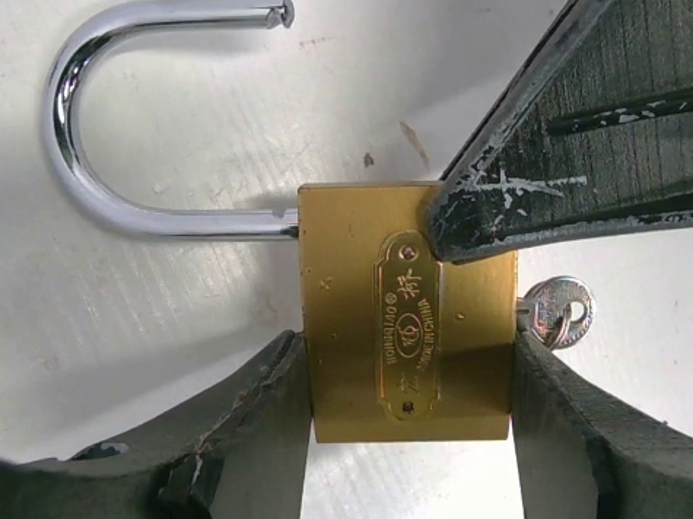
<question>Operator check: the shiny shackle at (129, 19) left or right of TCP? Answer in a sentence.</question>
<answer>Horizontally, the shiny shackle at (129, 19) is offset from the gripper to the left.</answer>
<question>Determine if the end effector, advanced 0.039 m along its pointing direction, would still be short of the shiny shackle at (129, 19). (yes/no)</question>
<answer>yes</answer>
